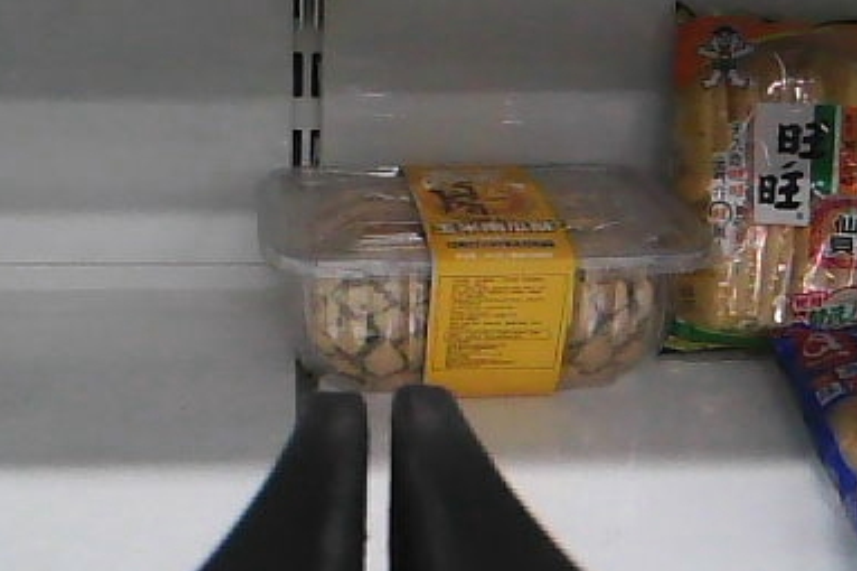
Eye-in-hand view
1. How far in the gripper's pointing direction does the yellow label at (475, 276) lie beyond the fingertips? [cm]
Roughly 39.8 centimeters.
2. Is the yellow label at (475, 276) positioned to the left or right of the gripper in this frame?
My answer: right.
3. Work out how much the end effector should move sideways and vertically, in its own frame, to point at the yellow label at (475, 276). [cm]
It's 5.4 centimeters to the right and 16.6 centimeters down in the gripper's frame.
